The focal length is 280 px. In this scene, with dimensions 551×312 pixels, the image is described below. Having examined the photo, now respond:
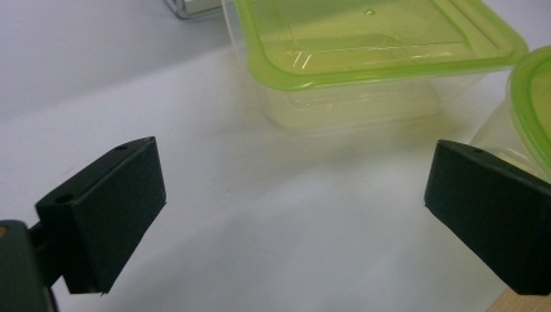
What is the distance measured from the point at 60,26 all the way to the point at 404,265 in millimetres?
261

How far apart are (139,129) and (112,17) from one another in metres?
0.109

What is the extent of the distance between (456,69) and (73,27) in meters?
0.243

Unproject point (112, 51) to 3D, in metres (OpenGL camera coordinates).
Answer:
(-0.109, 0.070, -0.187)

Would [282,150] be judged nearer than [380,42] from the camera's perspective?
Yes

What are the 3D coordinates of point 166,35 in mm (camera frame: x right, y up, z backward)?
(-78, 86, -201)

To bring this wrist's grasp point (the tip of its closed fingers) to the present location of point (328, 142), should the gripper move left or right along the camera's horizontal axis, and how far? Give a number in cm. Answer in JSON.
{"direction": "right", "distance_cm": 2.1}

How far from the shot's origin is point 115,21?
204 millimetres

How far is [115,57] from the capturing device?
0.184m

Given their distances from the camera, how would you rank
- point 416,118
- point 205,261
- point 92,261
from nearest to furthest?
point 92,261, point 205,261, point 416,118

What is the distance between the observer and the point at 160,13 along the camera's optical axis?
0.214m

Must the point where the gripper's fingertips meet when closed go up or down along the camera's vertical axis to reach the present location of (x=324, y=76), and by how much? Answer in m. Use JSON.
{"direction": "up", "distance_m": 0.038}

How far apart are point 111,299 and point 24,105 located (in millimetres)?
122

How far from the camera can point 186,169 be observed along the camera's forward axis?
146mm

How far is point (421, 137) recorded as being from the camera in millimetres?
178

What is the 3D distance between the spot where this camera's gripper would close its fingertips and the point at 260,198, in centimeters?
4.0

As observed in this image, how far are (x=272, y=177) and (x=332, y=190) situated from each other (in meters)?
0.032

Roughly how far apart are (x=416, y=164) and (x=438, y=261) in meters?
0.055

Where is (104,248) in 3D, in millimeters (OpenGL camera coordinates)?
(-40, -21, -65)

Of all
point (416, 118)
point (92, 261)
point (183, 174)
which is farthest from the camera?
point (416, 118)

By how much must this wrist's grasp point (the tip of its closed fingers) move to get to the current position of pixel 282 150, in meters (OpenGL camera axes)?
(-0.006, 0.005, -0.048)

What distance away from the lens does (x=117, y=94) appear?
6.63 inches

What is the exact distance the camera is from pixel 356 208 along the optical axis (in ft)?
0.476

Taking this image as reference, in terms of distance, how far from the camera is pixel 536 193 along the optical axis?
0.062m

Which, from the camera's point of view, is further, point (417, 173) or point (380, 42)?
point (380, 42)

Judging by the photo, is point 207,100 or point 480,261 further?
point 207,100

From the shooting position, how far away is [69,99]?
16.2cm
